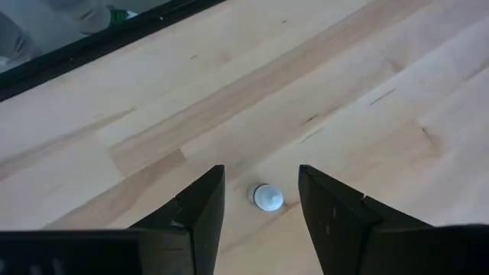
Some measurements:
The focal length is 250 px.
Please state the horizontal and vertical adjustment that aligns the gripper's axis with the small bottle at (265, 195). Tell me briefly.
Go 0.4 centimeters right and 3.8 centimeters down.
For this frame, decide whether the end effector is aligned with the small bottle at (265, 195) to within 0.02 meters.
no
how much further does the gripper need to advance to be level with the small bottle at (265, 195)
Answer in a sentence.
The forward distance from the fingertips along the approach axis to the small bottle at (265, 195) is 4.4 centimeters.
